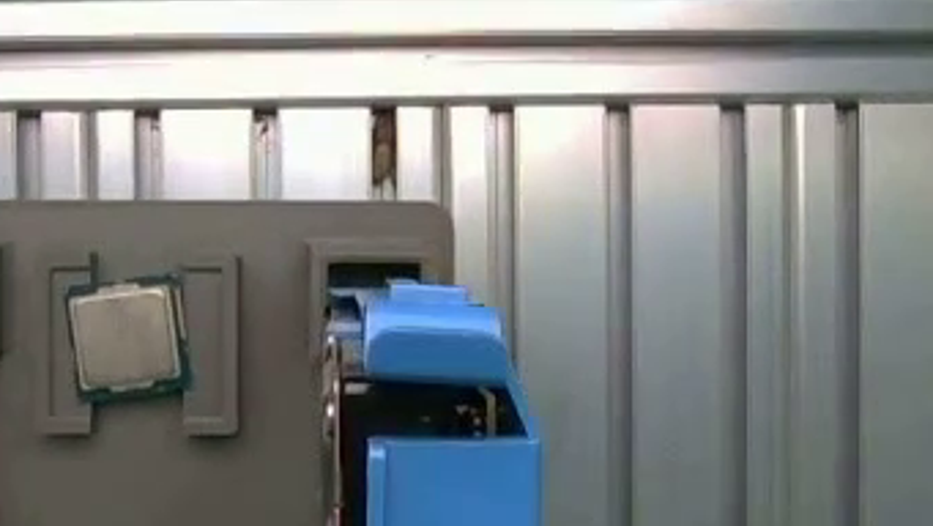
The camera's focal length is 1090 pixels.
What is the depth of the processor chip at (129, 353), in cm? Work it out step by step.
Actual size ~ 3.7 cm
Edge pixels: (122, 280), (133, 395)
Size in the image = sqrt((133 - 122)**2 + (395 - 280)**2) = 116 px
Distance from the camera = focal length * actual size / size in the image = 1090 * 3.7 / 116 = 34.8 cm
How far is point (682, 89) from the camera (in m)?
0.367
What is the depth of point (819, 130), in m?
0.369
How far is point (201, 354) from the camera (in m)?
0.349
